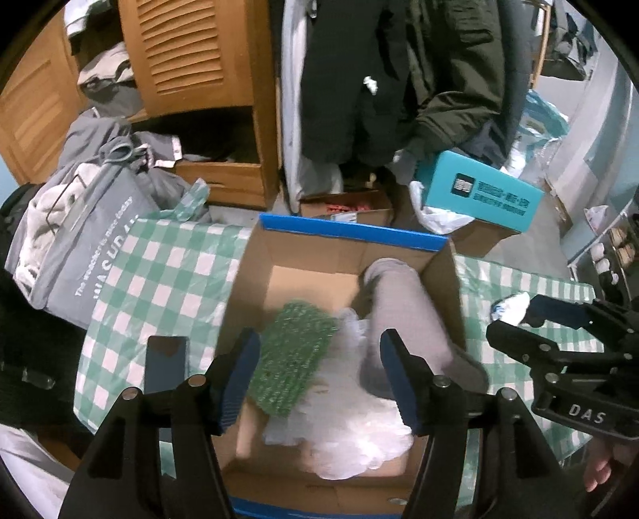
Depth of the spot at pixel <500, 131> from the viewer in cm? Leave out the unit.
37.0
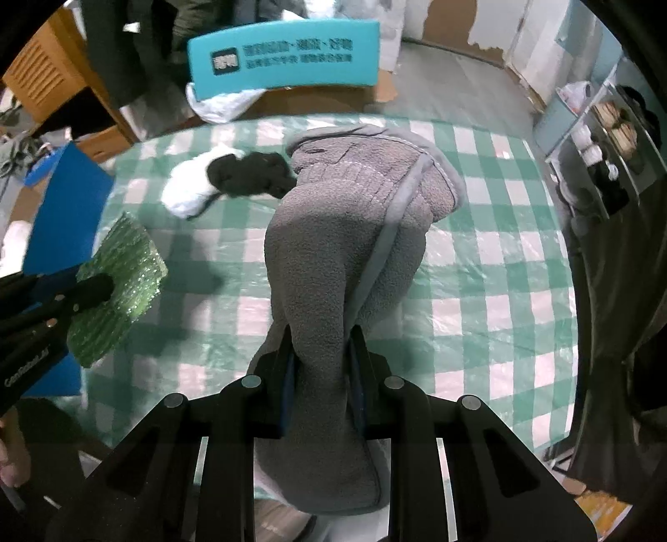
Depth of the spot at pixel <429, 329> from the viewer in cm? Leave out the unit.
21.8
